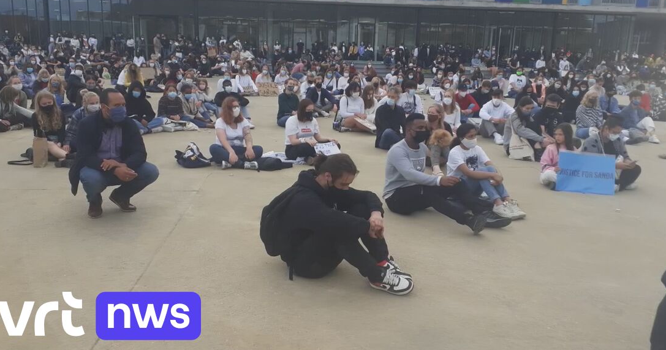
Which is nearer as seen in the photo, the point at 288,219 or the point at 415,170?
the point at 288,219

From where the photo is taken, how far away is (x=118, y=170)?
20.0 feet

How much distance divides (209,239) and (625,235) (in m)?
4.43

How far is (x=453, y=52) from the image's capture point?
35069 mm

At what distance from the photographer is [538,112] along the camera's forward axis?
1038 cm

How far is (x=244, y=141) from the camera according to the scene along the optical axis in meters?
9.27

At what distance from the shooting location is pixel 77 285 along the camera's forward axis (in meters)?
4.69

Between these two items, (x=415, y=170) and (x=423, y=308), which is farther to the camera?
(x=415, y=170)

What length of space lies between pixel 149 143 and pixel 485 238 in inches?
279

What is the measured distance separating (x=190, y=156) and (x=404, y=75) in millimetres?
13860

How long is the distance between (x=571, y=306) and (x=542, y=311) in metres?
0.29

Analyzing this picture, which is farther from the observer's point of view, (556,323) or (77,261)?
(77,261)

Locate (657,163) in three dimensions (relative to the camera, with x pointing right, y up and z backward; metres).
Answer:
(5.88, 0.20, -10.59)

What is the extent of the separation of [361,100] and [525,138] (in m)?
3.97

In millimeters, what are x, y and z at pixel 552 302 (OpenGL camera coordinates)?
(1720, -996, -4586)

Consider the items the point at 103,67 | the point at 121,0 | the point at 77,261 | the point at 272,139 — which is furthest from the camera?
the point at 121,0

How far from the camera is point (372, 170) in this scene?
9.18m

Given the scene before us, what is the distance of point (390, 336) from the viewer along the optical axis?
3.99m

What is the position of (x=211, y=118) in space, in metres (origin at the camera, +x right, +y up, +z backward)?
(-2.77, 1.29, -13.57)

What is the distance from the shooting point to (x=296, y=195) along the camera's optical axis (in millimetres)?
4464

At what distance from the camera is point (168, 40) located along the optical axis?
3399cm

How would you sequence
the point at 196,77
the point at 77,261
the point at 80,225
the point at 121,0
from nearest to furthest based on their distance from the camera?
the point at 77,261 → the point at 80,225 → the point at 196,77 → the point at 121,0

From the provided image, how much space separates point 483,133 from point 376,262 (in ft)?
27.6
